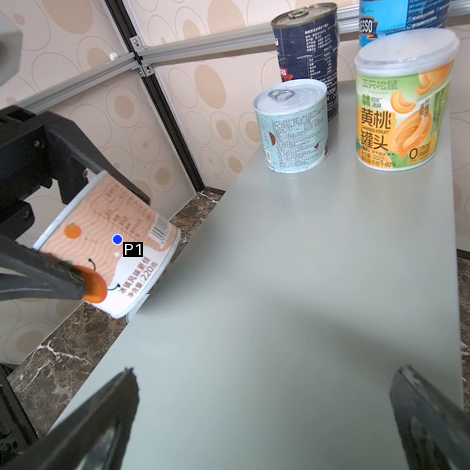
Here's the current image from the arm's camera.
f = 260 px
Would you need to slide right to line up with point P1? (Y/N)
N
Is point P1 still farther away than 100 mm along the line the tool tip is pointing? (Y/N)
N
